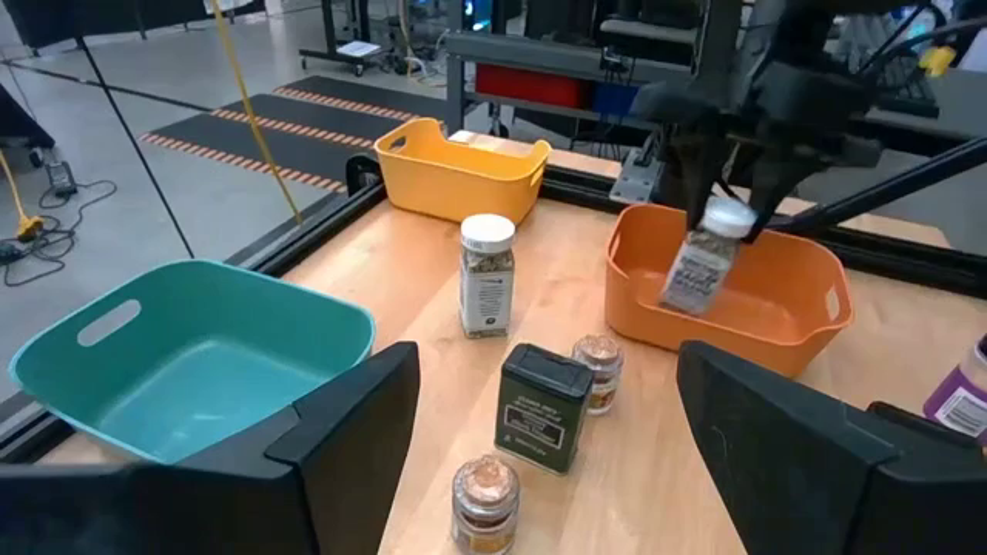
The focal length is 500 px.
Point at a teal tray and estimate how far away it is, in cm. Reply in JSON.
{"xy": [187, 355], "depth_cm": 41.8}
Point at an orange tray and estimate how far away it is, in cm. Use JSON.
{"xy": [779, 313], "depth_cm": 50.7}
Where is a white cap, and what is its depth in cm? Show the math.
Pixel: (488, 228)
Edge pixels: (461, 234), (512, 234)
Span in the image = 512 - 461 = 51 px
Physical span ≈ 4.1 cm
Depth = focal length · physical span / span in the image = 500 · 4.1 / 51 = 40.2 cm
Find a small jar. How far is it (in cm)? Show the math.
Pixel: (485, 483)
Edge pixels: (452, 504), (518, 504)
Span in the image = 518 - 452 = 66 px
Physical span ≈ 3.8 cm
Depth = focal length · physical span / span in the image = 500 · 3.8 / 66 = 28.8 cm
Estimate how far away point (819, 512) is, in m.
0.066
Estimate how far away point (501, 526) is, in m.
0.286
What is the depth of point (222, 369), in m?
0.410
